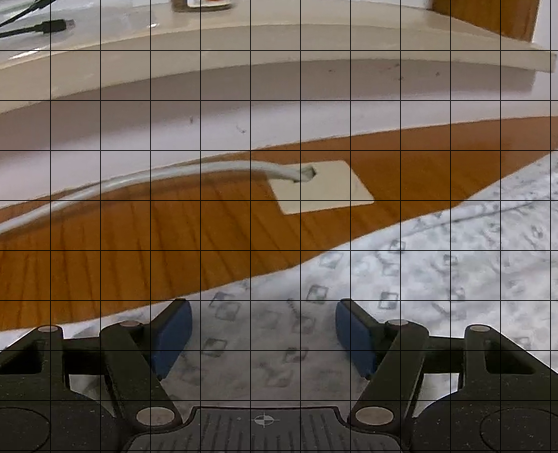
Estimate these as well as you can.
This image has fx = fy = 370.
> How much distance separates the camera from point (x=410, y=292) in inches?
7.0 in.
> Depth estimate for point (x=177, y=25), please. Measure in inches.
7.5 in.
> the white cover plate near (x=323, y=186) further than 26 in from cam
Nope.
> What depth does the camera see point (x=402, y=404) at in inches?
2.5 in.
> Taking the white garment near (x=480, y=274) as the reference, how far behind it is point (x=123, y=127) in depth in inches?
2.1 in.
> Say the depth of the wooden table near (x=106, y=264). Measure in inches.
7.7 in.
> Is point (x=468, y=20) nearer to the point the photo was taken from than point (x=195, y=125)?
Nope.
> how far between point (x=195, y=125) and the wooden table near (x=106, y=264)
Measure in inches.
4.9 in.
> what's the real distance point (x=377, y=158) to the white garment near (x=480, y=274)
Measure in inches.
5.8 in.
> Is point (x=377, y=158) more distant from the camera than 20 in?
Nope.
